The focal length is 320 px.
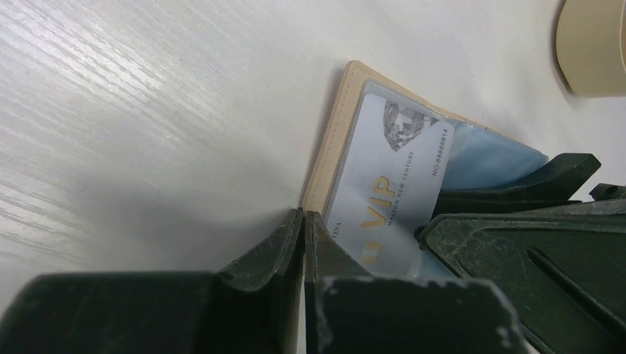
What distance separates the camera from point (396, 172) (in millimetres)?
168

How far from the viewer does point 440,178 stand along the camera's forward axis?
0.574ft

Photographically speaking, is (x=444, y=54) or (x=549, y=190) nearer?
(x=549, y=190)

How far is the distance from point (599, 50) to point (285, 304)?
305mm

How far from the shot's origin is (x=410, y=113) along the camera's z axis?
0.168m

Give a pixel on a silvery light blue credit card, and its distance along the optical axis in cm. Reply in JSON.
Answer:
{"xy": [391, 185], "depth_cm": 16.8}

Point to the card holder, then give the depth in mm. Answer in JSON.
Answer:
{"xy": [331, 158], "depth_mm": 156}

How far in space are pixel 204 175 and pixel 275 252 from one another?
0.053 metres

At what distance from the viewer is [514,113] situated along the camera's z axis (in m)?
0.248

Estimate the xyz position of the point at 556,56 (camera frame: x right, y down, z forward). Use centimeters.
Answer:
(20.5, -10.7, 27.1)

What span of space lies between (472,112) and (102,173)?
0.214 m

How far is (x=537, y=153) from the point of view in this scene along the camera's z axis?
0.193 metres

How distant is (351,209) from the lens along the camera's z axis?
16.3 centimetres

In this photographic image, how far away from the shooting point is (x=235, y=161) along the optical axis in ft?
0.441

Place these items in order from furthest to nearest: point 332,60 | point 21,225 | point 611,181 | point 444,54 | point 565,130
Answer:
1. point 611,181
2. point 565,130
3. point 444,54
4. point 332,60
5. point 21,225

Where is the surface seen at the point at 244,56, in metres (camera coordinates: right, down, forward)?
(-0.030, -0.051, 0.131)

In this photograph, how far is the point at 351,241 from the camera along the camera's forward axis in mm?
165

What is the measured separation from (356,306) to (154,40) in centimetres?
12.0
